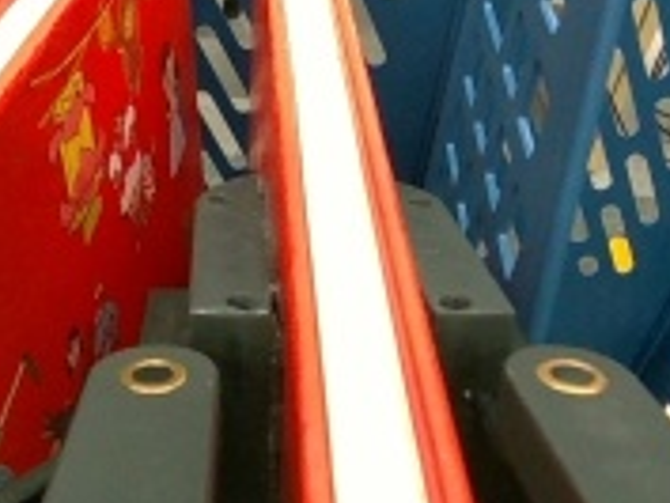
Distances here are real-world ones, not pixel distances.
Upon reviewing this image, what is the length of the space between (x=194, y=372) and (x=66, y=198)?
4.9 cm

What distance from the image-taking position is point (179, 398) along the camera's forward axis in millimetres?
66

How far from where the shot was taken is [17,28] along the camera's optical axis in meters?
0.086

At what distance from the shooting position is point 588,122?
0.366ft

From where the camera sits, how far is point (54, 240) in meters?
0.104

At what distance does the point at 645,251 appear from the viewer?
244 mm

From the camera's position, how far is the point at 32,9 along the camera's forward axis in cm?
10.0

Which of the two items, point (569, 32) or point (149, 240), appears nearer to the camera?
point (569, 32)

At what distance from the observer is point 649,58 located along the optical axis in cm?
20.5

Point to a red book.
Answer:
[346, 308]

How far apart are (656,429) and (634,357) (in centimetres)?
22.0

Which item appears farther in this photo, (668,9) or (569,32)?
(668,9)

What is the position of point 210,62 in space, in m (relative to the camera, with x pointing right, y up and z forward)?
(-0.033, 0.049, 0.209)

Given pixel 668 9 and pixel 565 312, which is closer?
pixel 668 9

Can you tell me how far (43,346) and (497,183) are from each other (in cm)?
9.3

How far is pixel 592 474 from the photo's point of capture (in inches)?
2.37

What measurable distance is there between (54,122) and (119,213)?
0.123ft

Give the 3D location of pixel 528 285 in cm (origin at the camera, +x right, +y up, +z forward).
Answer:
(2.7, -0.5, 12.4)
